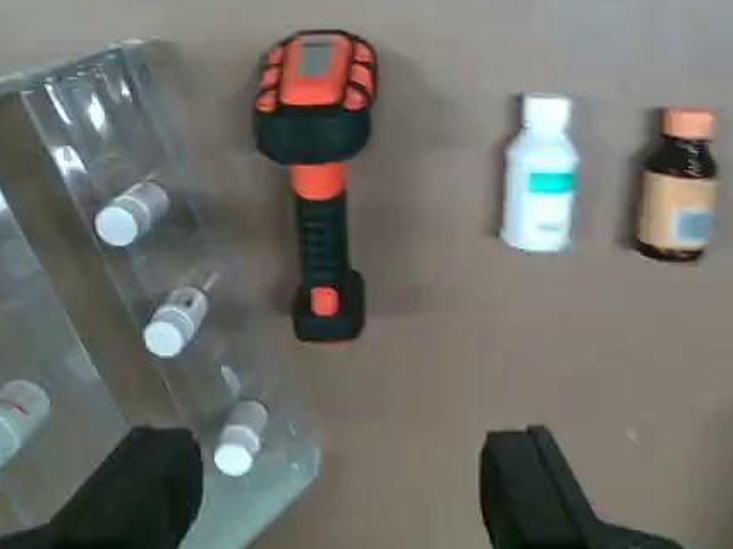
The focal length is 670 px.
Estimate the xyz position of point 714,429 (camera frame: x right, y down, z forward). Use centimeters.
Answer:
(28.4, 12.6, 53.8)

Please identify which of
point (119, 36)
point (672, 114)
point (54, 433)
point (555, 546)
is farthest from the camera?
point (54, 433)

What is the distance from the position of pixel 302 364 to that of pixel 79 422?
6.51 inches

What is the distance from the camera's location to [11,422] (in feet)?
1.374

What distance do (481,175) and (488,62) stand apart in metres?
0.079

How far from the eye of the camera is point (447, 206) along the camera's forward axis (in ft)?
1.566

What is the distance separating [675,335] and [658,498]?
0.156 metres

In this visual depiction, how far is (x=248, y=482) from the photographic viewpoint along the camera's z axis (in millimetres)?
554

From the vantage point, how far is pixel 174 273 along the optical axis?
20.13 inches

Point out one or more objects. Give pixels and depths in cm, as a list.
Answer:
- white bottle (538, 174): 42.2 cm
- brown bottle (677, 184): 42.0 cm
- barcode scanner (316, 177): 39.4 cm

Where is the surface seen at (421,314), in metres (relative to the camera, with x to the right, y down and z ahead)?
(0.042, 0.030, 0.513)

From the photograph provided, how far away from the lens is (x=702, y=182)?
1.378 ft

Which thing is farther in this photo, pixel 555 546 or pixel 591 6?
pixel 591 6

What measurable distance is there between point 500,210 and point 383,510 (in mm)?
288

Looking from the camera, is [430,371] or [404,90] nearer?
[404,90]

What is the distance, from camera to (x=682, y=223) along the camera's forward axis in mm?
429

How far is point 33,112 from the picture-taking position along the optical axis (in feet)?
1.527

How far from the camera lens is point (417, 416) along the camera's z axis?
55.0 cm
